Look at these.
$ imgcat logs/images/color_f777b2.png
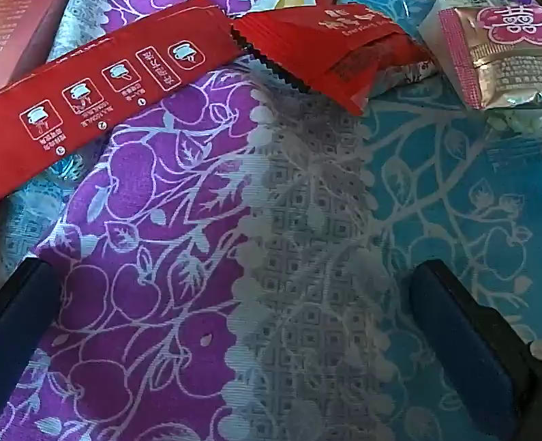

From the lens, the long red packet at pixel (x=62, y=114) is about 102 millimeters away.
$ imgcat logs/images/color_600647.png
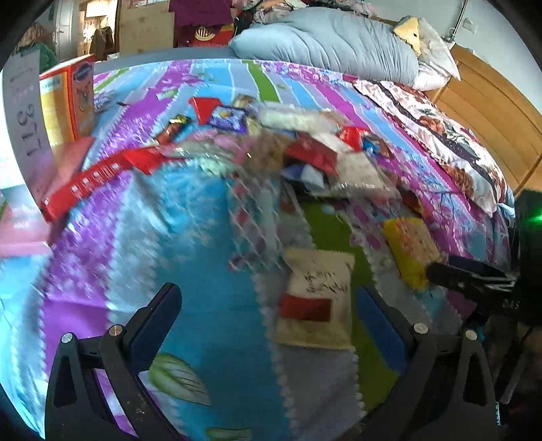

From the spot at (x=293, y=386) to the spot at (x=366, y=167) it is 238 millimeters.
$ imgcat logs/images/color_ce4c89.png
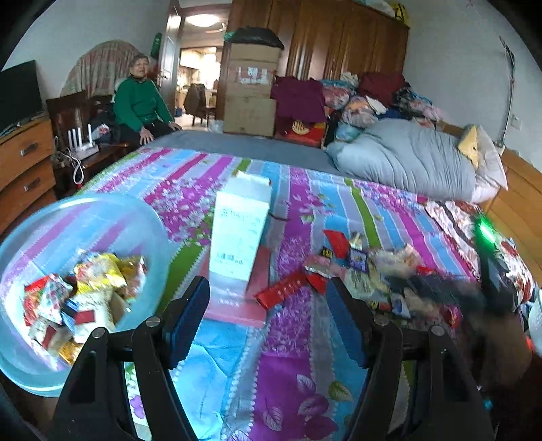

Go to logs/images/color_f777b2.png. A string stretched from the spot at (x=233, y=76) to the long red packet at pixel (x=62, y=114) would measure 57 millimeters.
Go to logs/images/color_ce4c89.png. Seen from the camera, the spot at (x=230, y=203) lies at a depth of 230 millimeters.
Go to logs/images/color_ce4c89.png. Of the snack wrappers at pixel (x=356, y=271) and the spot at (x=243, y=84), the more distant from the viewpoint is the spot at (x=243, y=84).
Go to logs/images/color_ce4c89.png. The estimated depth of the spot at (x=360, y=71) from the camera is 1531 millimeters.
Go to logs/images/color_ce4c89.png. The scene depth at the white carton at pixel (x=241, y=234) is 251 millimeters.
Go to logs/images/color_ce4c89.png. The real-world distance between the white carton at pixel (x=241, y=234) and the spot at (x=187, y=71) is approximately 5387 millimeters.
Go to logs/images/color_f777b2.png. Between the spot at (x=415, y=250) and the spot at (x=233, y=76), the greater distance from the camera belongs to the spot at (x=233, y=76).
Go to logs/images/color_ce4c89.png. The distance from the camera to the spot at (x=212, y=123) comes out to 1822 millimeters.
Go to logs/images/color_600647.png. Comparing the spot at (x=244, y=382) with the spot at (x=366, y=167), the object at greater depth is the spot at (x=366, y=167).
